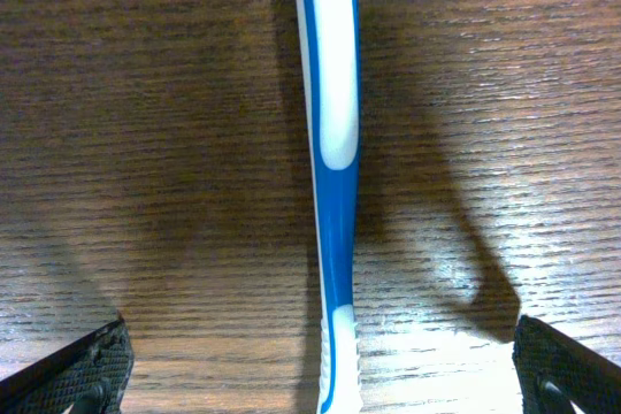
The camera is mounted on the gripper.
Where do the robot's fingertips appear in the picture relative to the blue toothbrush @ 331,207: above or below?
below
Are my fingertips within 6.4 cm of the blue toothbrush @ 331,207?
yep
